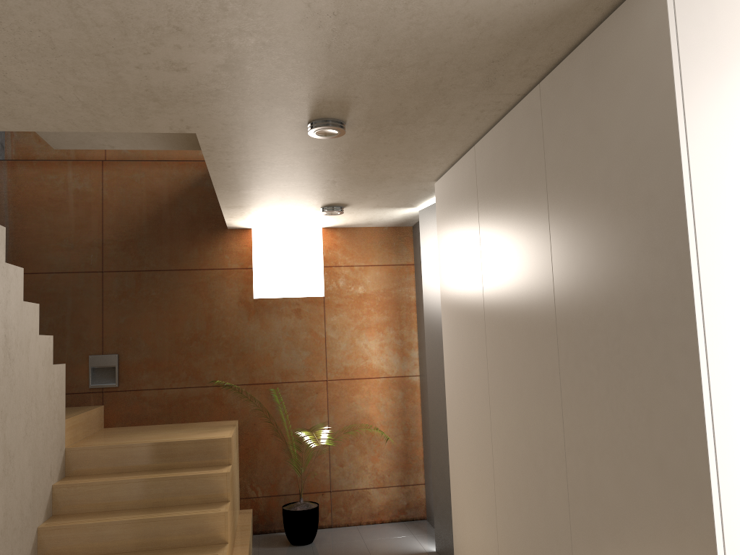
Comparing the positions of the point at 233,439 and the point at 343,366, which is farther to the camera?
the point at 343,366

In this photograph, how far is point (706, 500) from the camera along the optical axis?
1611mm

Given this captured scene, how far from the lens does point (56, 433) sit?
157 inches

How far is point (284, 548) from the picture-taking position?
4850mm

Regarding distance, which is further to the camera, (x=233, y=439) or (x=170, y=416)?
(x=170, y=416)

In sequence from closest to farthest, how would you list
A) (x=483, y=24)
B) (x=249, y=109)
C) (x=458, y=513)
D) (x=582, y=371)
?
(x=483, y=24)
(x=582, y=371)
(x=249, y=109)
(x=458, y=513)

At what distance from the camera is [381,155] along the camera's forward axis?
137 inches

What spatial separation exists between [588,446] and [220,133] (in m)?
2.07

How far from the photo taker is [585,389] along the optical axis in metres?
2.21

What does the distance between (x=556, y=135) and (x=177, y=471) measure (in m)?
3.16

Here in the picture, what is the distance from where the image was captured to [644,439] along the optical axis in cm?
187

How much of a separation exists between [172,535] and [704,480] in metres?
3.06

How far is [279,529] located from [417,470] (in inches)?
48.9

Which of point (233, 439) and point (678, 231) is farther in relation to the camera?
point (233, 439)

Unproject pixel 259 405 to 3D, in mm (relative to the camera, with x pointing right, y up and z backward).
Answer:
(-922, -1060, -5326)

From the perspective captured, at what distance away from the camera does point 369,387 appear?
18.0ft

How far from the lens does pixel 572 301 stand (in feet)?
7.50

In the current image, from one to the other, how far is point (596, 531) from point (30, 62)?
2.49 meters

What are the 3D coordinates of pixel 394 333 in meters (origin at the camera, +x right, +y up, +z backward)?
(0.22, -0.49, -5.57)

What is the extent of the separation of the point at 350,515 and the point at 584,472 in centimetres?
350

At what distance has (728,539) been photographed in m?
1.59

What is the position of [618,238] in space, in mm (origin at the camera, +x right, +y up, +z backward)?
(768, 119, -1978)

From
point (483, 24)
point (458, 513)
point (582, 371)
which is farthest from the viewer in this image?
point (458, 513)
